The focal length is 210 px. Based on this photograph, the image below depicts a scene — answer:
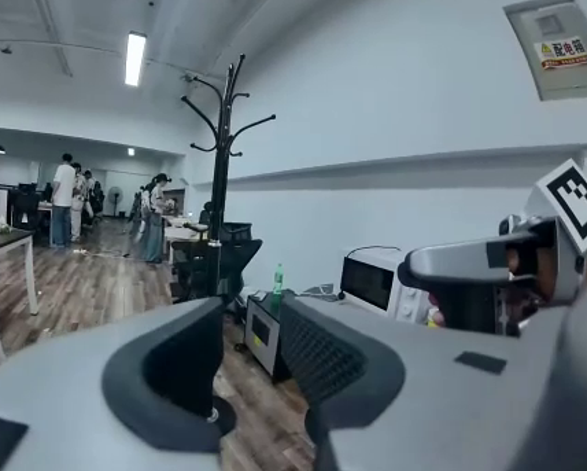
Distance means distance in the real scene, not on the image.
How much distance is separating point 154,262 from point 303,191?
2.880 metres

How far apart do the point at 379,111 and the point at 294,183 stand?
0.966 m

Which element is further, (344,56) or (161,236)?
(161,236)

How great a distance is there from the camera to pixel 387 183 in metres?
1.268

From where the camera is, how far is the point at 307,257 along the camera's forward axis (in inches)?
69.68

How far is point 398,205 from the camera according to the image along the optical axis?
4.026 ft

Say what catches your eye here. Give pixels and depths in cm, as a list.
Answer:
- stand (222, 165): 73.5 cm

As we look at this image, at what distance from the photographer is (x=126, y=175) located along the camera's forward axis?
361.0 centimetres

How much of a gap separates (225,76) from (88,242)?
415.7 cm

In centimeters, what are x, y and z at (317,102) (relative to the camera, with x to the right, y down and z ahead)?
(23.1, -104.3, 146.0)

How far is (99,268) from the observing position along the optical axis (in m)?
2.198

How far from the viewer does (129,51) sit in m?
1.294

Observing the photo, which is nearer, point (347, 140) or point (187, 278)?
point (347, 140)

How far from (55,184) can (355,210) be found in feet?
15.451

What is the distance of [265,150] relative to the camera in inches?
78.49

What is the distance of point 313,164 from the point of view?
1542 mm

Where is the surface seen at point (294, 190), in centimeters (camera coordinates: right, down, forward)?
(1.4, -41.3, 188.7)

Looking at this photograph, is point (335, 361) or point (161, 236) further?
point (161, 236)
